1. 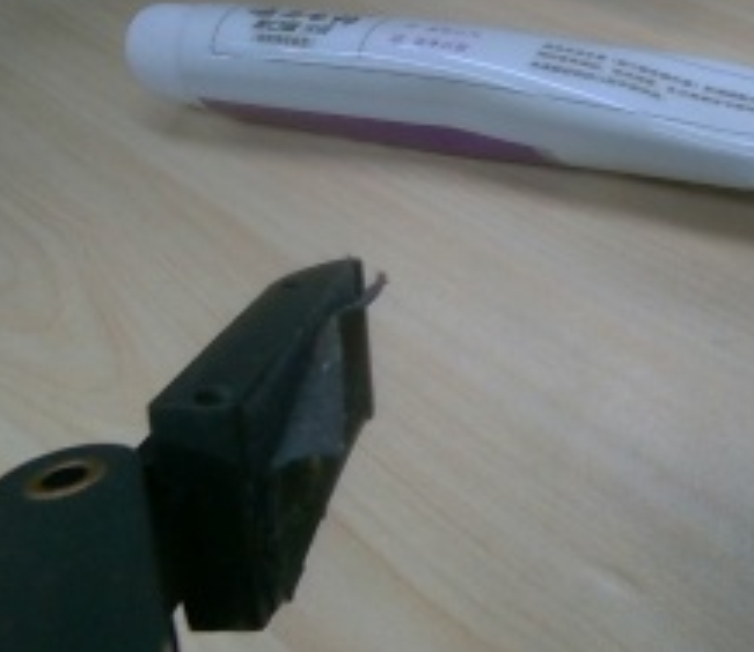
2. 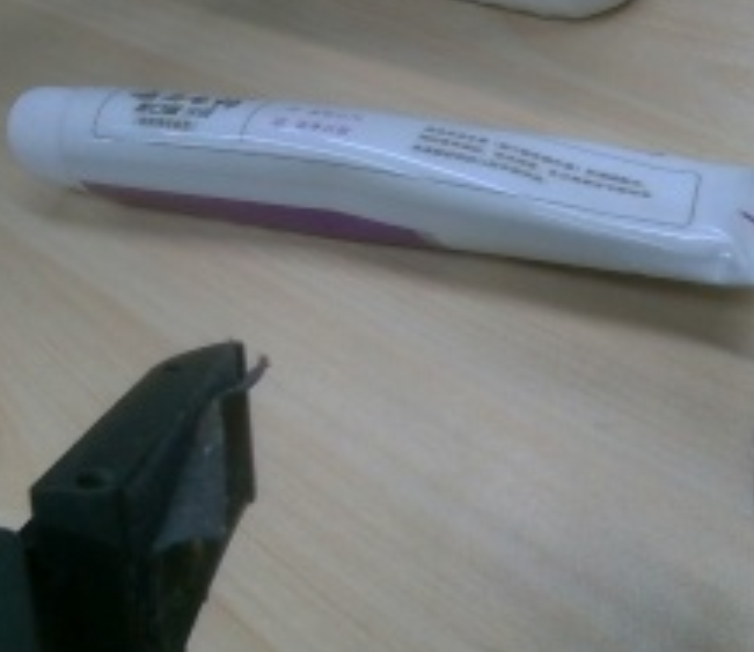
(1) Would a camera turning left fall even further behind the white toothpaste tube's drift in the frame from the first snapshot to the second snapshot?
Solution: no
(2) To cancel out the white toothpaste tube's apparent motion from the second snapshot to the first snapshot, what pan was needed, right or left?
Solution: right
